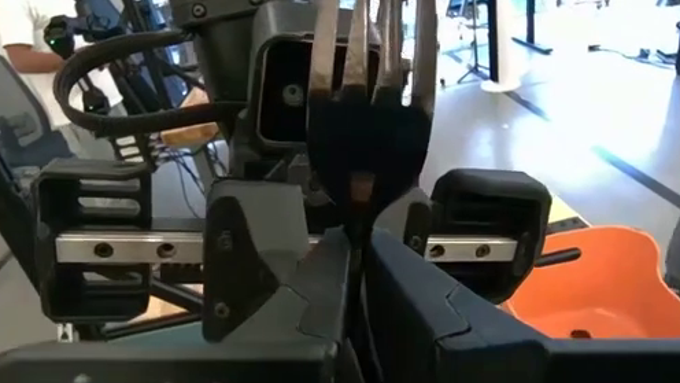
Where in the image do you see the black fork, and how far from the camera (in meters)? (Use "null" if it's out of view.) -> <366, 111>, 0.09 m
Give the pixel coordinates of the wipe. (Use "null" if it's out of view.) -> null
